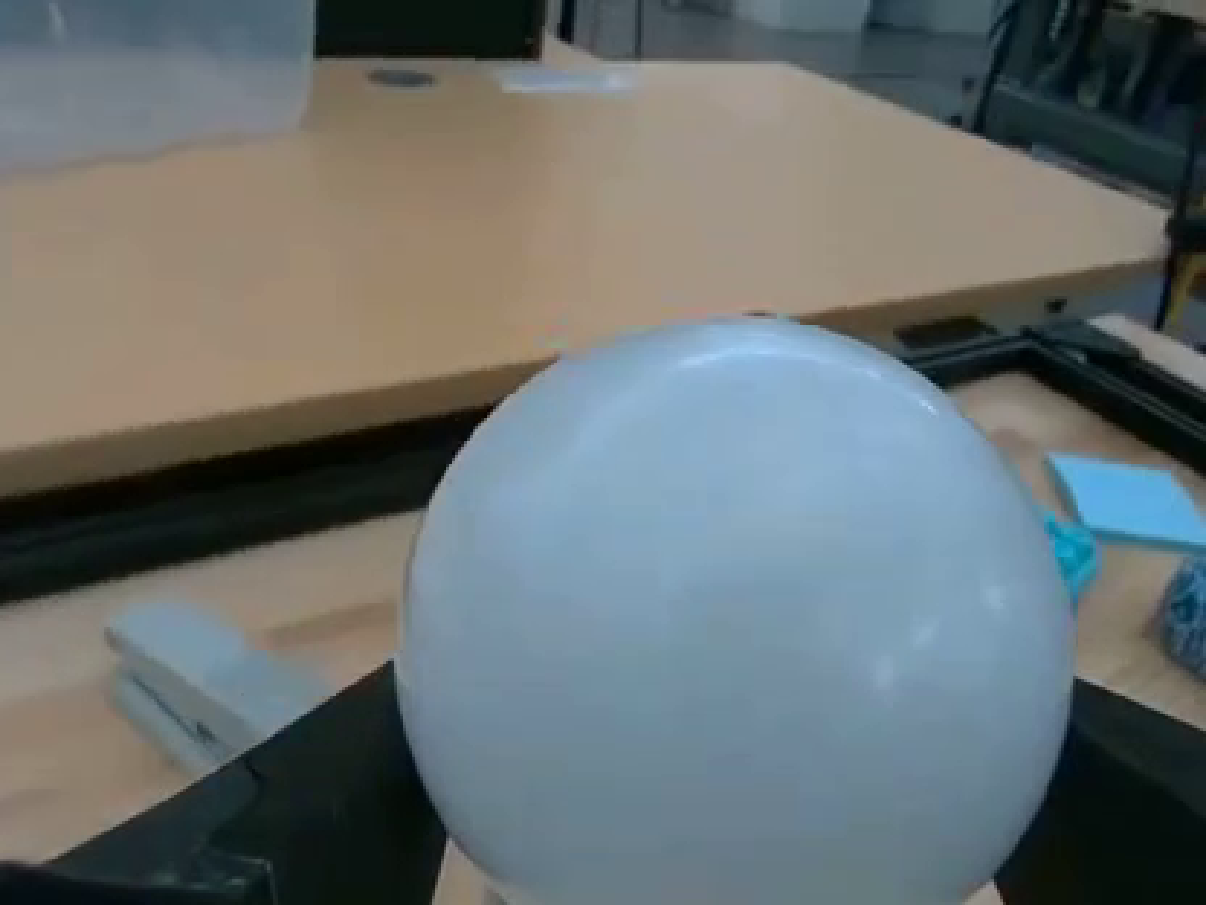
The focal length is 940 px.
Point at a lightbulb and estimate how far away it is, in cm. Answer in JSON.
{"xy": [734, 665], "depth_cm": 6.8}
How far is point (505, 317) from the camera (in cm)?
58.4
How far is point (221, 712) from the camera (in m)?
0.280
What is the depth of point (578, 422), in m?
0.075
